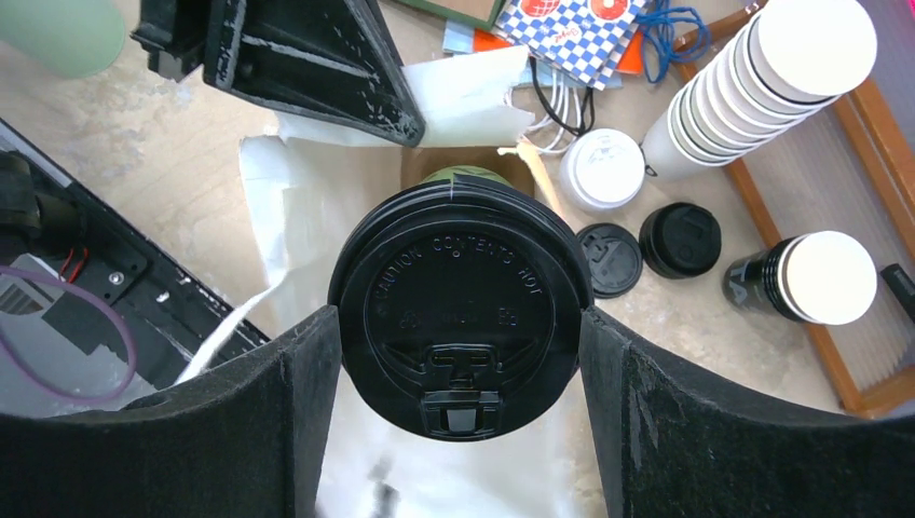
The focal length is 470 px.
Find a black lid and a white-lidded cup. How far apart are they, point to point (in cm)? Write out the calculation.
Black lid: pixel (608, 242), depth ~ 54.3 cm
White-lidded cup: pixel (601, 169), depth ~ 52.1 cm
Gap in the image plane ~ 8.0 cm
Depth gap = 54.3 - 52.1 = 2.2 cm
Straight-line distance = sqrt(gap in the image plane**2 + depth gap**2) = sqrt(8.0**2 + 2.2**2) = 8.3 cm
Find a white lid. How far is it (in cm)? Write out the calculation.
Position in the image: (830, 272)
Edge pixels: (831, 231), (831, 324)
Span in pixels = 324 - 231 = 93 px
Real span ~ 8.8 cm
Depth = focal length * real span / span in pixels = 470 * 8.8 / 93 = 44.5 cm
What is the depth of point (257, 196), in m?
0.207
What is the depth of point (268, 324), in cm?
52.2
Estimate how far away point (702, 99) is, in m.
0.410
